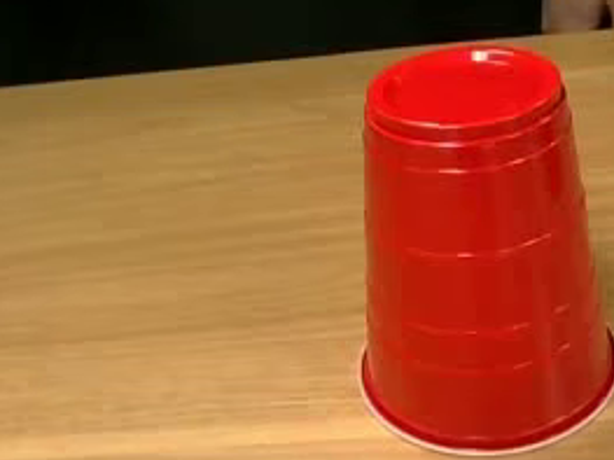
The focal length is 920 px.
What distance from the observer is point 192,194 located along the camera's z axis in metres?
0.483

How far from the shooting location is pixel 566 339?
29.0 centimetres

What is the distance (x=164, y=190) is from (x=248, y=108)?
0.097 metres

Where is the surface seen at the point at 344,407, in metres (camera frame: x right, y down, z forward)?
(0.014, 0.064, 0.329)

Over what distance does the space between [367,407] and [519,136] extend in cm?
12.1

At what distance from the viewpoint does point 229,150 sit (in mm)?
522

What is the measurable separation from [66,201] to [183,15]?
250 mm

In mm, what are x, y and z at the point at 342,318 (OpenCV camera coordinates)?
(15, 36, 374)

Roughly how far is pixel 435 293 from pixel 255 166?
0.772ft

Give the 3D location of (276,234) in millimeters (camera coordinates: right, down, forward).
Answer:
(-13, 2, 438)

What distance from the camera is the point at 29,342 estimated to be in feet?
1.308

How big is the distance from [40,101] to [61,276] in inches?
8.98

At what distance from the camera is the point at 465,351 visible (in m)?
0.286

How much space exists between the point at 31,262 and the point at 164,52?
0.996ft

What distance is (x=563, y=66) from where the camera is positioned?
545mm

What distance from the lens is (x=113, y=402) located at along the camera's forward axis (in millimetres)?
356

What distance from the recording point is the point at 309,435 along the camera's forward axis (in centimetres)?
32.1

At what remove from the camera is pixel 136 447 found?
334 millimetres
